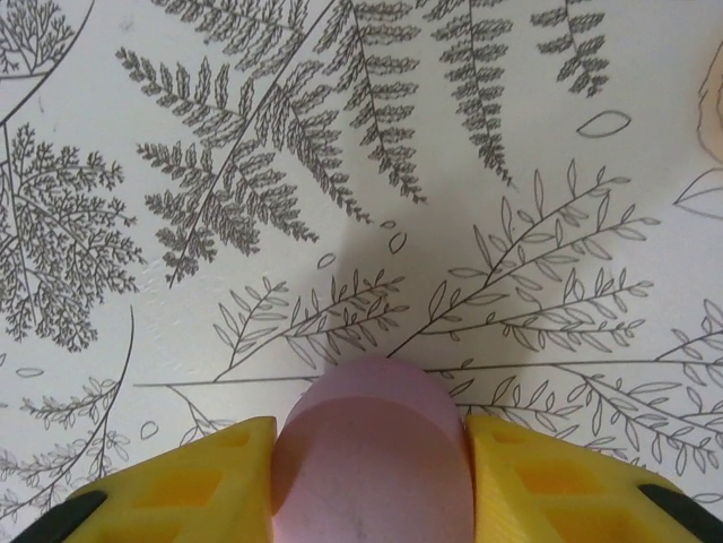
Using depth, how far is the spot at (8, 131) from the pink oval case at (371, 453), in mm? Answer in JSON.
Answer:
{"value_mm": 117}
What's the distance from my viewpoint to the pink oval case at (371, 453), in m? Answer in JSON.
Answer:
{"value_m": 0.080}
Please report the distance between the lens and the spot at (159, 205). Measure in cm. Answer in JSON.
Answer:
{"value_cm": 10.6}
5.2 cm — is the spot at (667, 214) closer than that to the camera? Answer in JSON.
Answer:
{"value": false}
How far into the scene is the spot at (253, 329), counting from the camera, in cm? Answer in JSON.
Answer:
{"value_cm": 10.8}
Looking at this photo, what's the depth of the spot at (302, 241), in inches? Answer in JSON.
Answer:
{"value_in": 4.0}
